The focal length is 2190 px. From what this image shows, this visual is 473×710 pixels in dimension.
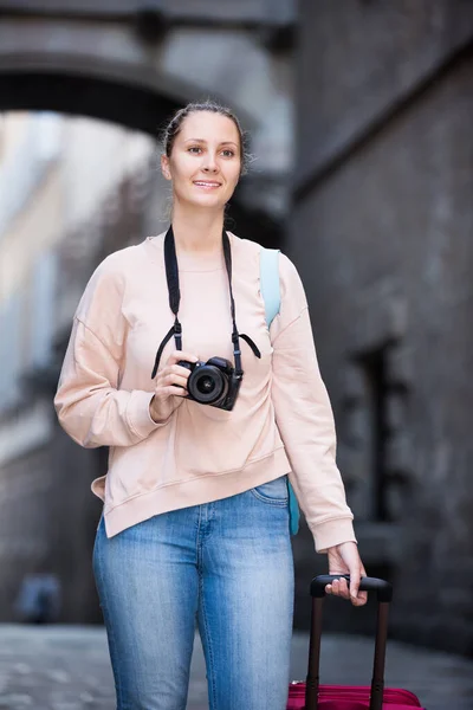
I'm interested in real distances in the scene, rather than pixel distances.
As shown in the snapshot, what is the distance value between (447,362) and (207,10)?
6.89 m

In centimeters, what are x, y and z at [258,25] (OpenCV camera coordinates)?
(20, -301, 2005)

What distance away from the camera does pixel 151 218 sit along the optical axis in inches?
1082

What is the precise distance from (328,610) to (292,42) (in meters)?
5.41

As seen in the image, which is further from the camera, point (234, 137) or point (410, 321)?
point (410, 321)

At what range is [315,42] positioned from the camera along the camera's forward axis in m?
19.8

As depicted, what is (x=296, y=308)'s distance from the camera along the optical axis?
14.0 ft

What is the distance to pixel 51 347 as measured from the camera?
3822 centimetres

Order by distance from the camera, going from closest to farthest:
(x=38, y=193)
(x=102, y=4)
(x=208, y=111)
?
(x=208, y=111) < (x=102, y=4) < (x=38, y=193)

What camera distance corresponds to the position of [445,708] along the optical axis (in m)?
8.87

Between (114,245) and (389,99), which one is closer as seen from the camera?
(389,99)

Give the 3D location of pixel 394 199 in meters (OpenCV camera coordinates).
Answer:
(1.17, -1.15, 16.23)

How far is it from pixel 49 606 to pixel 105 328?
97.6 feet

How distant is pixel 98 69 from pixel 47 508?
62.3 ft

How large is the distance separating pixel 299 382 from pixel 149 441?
1.09 feet

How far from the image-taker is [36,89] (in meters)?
21.0

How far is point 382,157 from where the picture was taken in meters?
16.7

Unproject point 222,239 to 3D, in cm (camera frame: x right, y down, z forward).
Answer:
(-3, -23, 432)

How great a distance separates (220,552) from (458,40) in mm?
10425

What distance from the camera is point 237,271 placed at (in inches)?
168

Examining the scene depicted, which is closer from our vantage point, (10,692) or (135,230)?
(10,692)

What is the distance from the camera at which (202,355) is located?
13.3ft

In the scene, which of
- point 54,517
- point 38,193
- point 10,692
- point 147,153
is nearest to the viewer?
point 10,692
